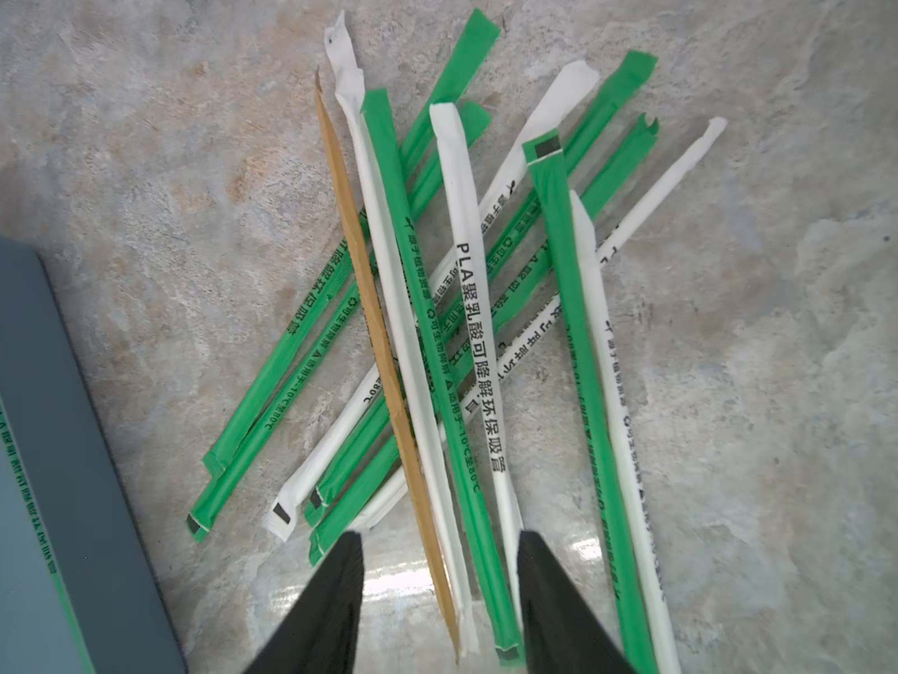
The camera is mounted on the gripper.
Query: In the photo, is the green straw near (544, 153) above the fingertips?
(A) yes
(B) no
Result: A
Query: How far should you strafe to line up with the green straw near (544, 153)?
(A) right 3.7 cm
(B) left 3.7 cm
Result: A
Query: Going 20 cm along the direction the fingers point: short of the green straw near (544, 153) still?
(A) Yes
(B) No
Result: B
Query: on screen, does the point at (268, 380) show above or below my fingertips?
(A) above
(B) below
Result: A
